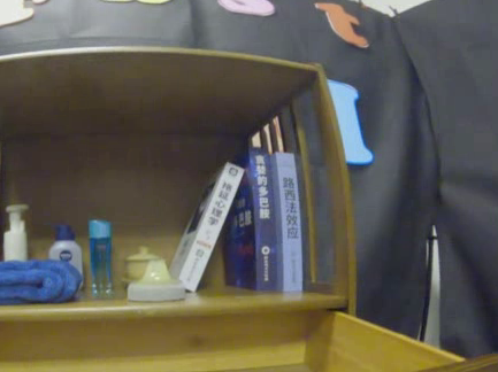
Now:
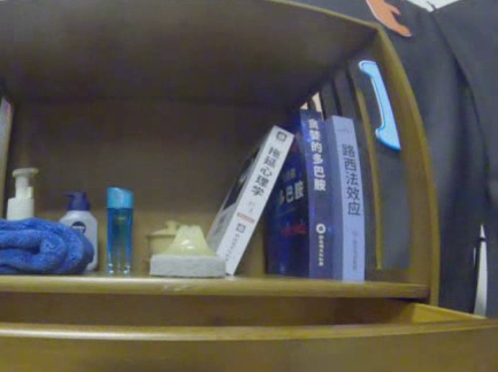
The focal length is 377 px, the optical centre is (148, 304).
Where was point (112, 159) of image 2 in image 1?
[89, 189]
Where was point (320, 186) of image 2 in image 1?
[264, 215]
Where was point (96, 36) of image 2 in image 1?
[73, 89]
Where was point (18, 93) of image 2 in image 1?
[4, 132]
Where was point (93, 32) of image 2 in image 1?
[71, 87]
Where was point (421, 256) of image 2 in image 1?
[342, 274]
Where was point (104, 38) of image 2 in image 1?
[80, 91]
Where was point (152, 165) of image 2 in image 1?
[124, 194]
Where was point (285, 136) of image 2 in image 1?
[236, 171]
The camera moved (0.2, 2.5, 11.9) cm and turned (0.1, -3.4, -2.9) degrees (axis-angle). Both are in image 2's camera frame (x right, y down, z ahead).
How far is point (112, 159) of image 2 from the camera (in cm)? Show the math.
Match in image 1: (89, 189)
Lens distortion: too large to triangulate
Estimated depth ≈ 63.0 cm
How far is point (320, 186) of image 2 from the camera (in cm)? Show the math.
Match in image 1: (264, 215)
Lens distortion: too large to triangulate
Estimated depth ≈ 43.9 cm
